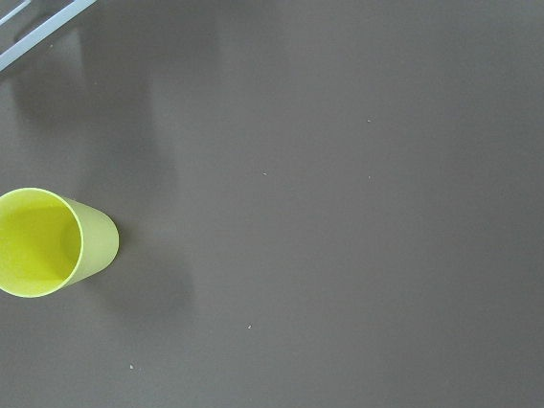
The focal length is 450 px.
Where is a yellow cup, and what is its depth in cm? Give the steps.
Pixel: (58, 239)
Edge pixels: (59, 196), (59, 288)
Size in the image = 288 - 196 = 92 px
Actual size ~ 6.9 cm
Depth = focal length * actual size / size in the image = 450 * 6.9 / 92 = 33.8 cm
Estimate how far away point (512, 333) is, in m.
0.375
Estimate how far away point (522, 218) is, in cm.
37.6
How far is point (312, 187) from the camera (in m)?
0.377
